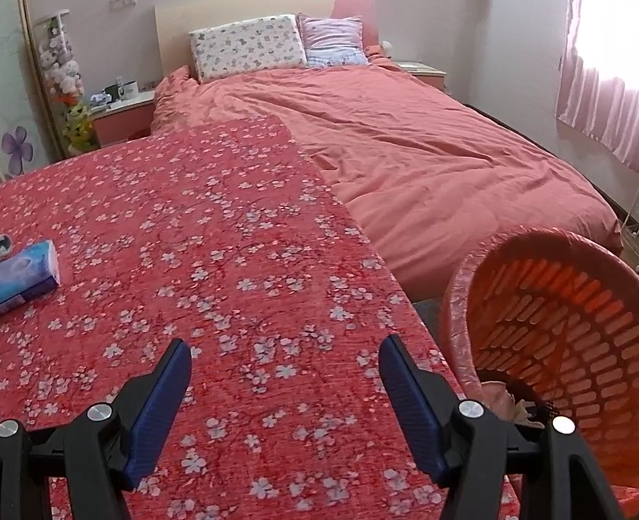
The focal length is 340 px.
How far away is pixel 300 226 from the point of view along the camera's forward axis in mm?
265

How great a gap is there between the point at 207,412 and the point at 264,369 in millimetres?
38

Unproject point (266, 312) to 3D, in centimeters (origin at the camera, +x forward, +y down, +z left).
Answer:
(20.2, 3.1, 3.1)

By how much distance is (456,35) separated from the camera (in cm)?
223.2

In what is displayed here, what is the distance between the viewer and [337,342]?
0.612ft

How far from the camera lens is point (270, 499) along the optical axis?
0.398 feet

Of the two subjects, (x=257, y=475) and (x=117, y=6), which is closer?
(x=257, y=475)

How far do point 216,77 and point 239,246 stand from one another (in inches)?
70.43

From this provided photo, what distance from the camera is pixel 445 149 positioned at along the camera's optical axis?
0.997 m

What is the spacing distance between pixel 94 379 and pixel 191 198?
0.615 feet

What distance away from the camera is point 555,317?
1.040ft

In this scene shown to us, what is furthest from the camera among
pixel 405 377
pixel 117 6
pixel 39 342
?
pixel 117 6

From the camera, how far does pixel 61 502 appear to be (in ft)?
0.327

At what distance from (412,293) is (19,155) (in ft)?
6.489

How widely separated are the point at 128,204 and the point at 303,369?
0.240 meters

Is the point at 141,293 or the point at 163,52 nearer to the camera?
the point at 141,293

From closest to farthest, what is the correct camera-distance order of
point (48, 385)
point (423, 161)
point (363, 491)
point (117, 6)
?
point (363, 491) → point (48, 385) → point (423, 161) → point (117, 6)

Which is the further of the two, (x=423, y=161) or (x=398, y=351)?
(x=423, y=161)

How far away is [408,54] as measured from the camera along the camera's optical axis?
2247mm

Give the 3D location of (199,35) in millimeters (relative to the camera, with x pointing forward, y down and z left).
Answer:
(1566, -1286, 654)

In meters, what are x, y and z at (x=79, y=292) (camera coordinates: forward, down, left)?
(0.207, 0.024, 0.176)

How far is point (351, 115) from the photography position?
47.49 inches

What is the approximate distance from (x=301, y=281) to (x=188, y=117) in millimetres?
1210
